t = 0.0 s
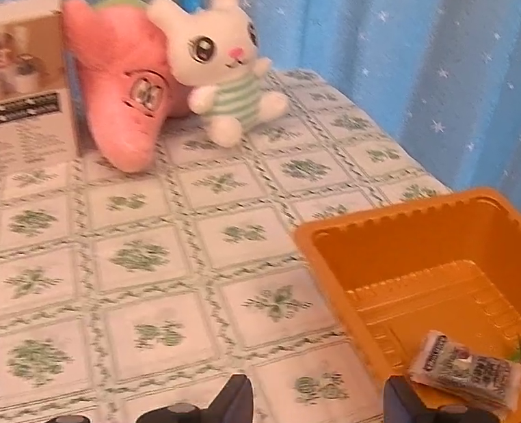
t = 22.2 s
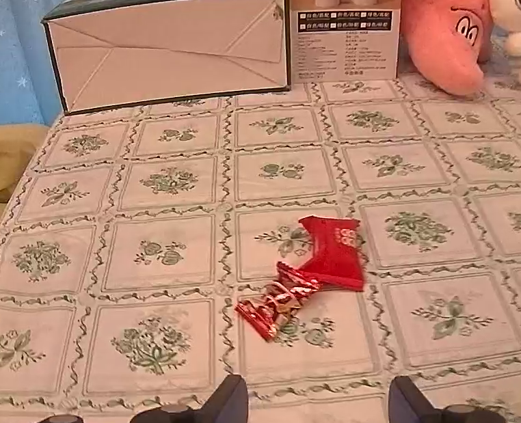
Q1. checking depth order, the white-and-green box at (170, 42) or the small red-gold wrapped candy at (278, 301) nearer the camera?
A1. the small red-gold wrapped candy

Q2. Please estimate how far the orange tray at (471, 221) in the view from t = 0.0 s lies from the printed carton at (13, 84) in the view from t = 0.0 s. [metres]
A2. about 0.496 m

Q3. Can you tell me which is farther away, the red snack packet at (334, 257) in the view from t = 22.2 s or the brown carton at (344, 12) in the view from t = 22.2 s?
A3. the brown carton

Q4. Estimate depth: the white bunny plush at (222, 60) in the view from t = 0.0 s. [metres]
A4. about 0.557 m

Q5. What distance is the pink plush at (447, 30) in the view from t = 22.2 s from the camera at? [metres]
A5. about 0.561 m

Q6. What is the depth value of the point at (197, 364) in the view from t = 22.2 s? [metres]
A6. about 0.308 m

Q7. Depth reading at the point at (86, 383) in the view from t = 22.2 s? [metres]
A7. about 0.300 m

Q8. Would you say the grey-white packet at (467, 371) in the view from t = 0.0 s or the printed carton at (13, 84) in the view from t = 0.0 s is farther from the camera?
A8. the printed carton

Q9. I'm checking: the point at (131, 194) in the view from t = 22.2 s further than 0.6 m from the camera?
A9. no

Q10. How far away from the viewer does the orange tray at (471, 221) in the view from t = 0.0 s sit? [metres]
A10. about 0.454 m

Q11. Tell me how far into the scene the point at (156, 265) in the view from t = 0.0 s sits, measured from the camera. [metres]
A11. about 0.447 m

